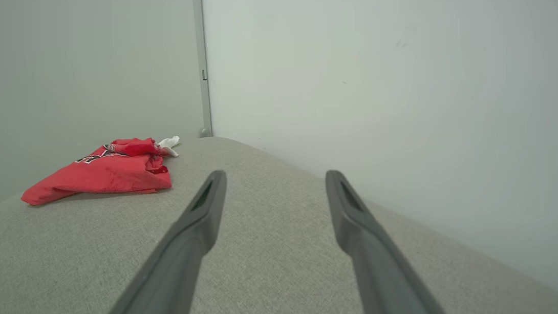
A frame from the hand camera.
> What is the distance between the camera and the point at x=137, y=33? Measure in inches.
Somewhere near 28.7 inches.
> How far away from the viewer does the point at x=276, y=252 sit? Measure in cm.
30.4 centimeters from the camera.
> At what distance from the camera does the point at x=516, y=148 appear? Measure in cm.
41.9 centimeters or so.
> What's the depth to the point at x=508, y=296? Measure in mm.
The depth is 280 millimeters.
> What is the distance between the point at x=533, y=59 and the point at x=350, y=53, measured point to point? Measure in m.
They're about 0.311 meters apart.
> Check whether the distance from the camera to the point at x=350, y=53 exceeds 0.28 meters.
yes
